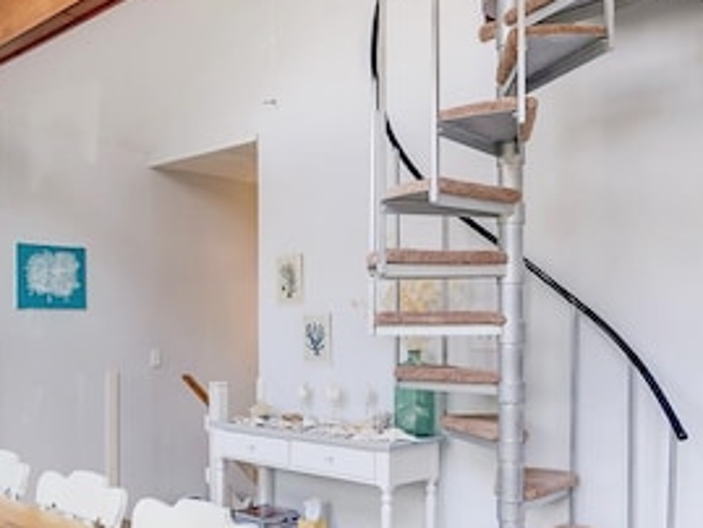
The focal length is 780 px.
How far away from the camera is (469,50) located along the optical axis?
388 cm

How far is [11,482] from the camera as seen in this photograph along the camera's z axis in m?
2.33

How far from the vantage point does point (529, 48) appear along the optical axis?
113 inches

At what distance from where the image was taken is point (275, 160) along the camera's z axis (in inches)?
177

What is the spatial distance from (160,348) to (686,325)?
3244 millimetres

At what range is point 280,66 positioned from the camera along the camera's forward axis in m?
4.55

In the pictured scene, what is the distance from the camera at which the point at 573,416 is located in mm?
3467

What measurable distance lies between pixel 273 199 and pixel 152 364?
4.97 ft

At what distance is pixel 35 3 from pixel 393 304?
2171 millimetres

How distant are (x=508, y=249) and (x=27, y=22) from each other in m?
2.01

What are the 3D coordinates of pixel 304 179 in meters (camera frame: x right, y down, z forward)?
(-0.28, -0.46, 4.38)

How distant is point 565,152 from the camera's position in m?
3.59

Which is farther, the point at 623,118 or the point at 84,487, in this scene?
the point at 623,118

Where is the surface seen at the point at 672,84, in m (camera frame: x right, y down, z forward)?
(1.21, -0.67, 3.35)

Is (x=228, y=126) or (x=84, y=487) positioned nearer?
(x=84, y=487)

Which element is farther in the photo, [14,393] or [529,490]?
[14,393]

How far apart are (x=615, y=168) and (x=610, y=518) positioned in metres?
1.44

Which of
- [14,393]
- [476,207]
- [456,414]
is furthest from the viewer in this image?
[14,393]

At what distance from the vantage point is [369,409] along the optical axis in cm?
410

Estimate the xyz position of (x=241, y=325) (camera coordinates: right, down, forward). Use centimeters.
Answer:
(-85, 47, 581)

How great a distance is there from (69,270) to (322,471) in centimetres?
211

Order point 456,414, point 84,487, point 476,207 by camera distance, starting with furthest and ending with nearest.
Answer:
point 456,414 → point 476,207 → point 84,487

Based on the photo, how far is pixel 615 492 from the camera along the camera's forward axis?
3.36 m
